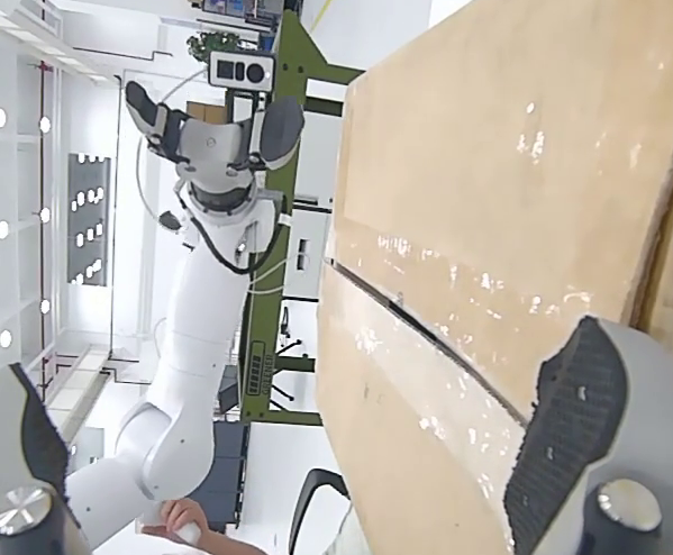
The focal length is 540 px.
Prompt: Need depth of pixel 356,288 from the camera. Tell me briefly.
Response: Pixel 356,288 has a depth from the camera of 30.9 cm.

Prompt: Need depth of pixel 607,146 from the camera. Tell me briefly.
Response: Pixel 607,146 has a depth from the camera of 11.3 cm.

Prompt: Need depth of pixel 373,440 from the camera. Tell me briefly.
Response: Pixel 373,440 has a depth from the camera of 25.6 cm.

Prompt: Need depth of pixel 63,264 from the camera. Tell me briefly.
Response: Pixel 63,264 has a depth from the camera of 636.4 cm.

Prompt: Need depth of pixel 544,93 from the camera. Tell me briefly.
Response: Pixel 544,93 has a depth from the camera of 13.8 cm.

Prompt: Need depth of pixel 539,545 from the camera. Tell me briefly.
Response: Pixel 539,545 has a depth from the camera of 7.4 cm.

